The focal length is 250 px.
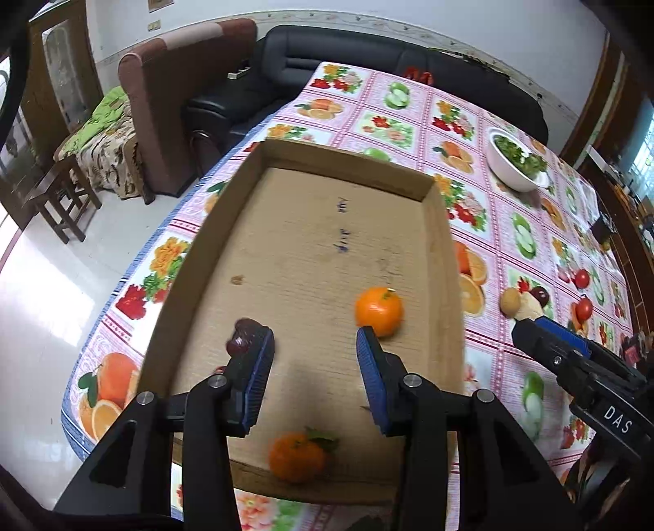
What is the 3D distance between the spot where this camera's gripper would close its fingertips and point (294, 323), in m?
0.057

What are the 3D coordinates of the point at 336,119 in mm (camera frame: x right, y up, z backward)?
(35, 242, -359)

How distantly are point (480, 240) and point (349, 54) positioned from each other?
1.370m

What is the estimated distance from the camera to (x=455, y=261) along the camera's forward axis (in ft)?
0.626

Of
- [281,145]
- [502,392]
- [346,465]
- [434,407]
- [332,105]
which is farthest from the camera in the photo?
[332,105]

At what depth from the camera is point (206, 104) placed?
0.940m

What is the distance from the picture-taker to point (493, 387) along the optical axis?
16.8 centimetres

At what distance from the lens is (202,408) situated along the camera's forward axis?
6.2cm

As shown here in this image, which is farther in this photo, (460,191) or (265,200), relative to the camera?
(460,191)

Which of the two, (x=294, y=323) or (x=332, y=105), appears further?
(x=332, y=105)

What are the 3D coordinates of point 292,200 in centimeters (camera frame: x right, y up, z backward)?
(-2.2, 6.9, -25.2)

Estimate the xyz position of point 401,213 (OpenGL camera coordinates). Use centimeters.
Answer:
(9.5, 5.9, -26.0)

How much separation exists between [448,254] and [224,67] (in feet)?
5.095

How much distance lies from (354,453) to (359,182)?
0.265 metres

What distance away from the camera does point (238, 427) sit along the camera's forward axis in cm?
6.3

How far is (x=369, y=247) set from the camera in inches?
9.03

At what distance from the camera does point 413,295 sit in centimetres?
20.8

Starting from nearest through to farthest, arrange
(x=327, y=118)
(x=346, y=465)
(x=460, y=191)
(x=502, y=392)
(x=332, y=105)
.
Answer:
(x=346, y=465), (x=502, y=392), (x=460, y=191), (x=327, y=118), (x=332, y=105)

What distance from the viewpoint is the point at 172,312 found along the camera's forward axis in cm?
15.4

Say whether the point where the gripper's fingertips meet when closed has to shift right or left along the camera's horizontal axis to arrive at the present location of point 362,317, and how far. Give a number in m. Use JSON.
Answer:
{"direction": "right", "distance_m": 0.033}

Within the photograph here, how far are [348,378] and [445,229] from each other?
0.160 m

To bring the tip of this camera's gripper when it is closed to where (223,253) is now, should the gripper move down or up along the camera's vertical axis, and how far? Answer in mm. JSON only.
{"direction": "up", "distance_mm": 47}

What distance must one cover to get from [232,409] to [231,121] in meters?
1.244

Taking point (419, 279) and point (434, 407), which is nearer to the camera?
point (434, 407)

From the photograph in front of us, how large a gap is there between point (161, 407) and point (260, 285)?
13.9 centimetres

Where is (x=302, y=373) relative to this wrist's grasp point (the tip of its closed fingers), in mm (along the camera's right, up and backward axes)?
(-8, -40, -35)

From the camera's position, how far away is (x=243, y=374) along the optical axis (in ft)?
0.269
